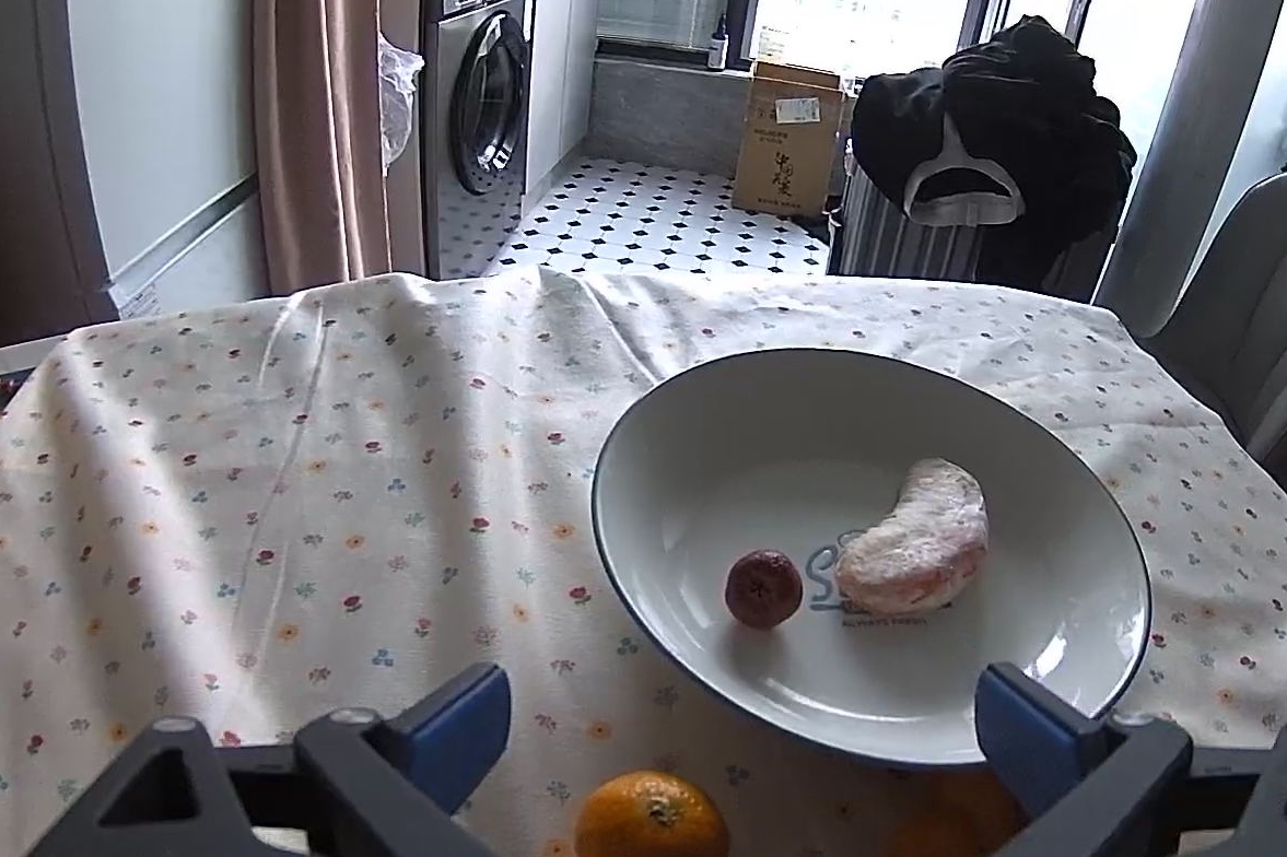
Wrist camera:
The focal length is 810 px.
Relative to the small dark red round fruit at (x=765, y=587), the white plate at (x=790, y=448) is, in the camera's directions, 1 centimeter to the right, 5 centimeters up and 8 centimeters forward.
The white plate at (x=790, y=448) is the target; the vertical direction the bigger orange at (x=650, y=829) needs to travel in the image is up.
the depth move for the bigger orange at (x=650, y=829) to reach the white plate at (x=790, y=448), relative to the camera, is farther
